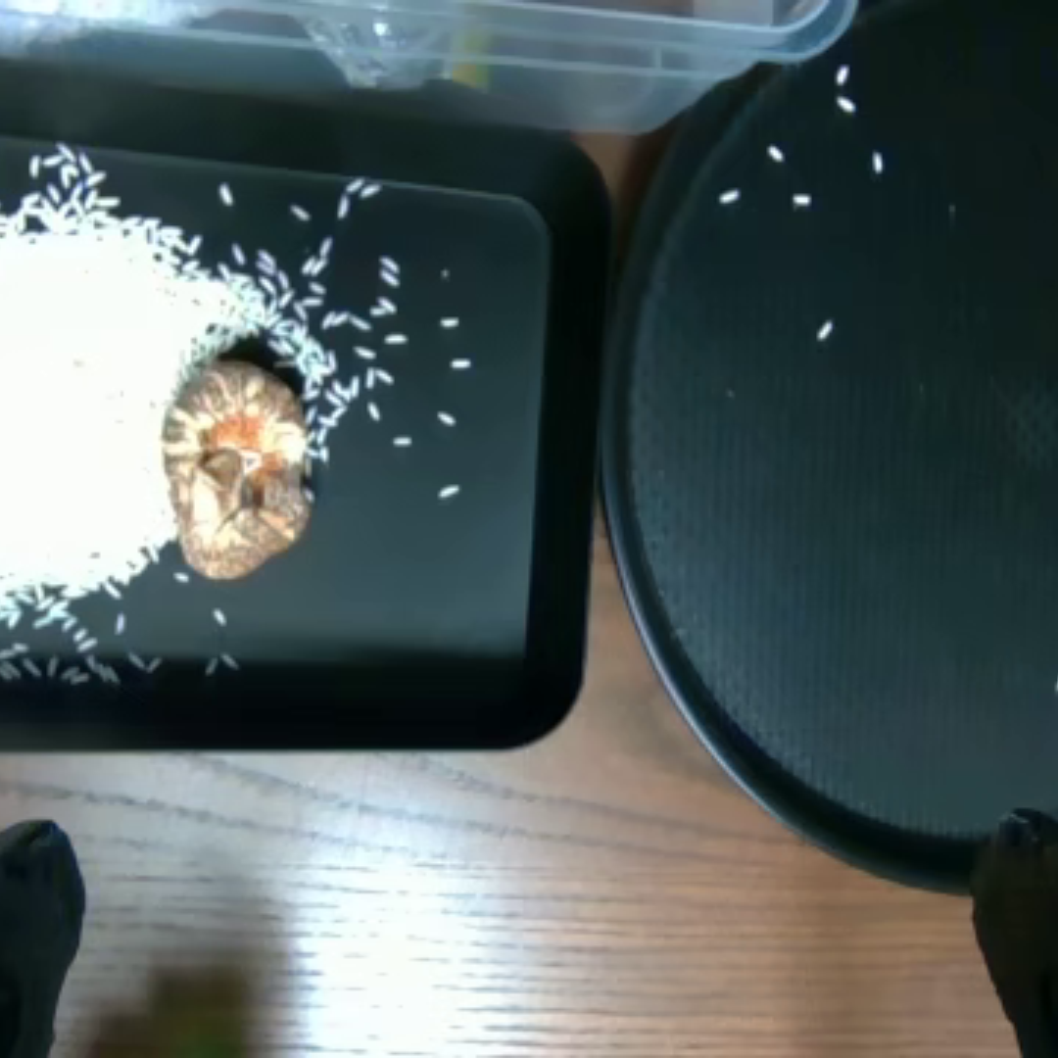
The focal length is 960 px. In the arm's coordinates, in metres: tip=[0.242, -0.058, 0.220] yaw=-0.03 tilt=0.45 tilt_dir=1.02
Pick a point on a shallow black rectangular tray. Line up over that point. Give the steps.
Shallow black rectangular tray: pixel (401, 633)
Spot straight below the gripper: (369, 582)
Offset right in the picture: about 0.011 m
Offset up in the picture: about -0.017 m
Picture right, in the arm's axes = (cos(yaw), sin(yaw)) = (cos(-0.03), sin(-0.03)) = (1.000, -0.030)
Picture up, in the arm's axes = (-sin(yaw), cos(yaw)) = (0.030, 1.000)
Move = offset right * picture right + offset up * picture up = 0.011 * (1.000, -0.030) + (-0.017) * (0.030, 1.000) = (0.010, -0.017) m
Goal = tip + move = (0.242, -0.058) + (0.010, -0.017) = (0.252, -0.075) m
Length of the move = sqrt(0.010^2 + (-0.017)^2) = 0.01972 m
Lined up to begin with (within 0.02 m)? 0.01972 < 0.02, so yes
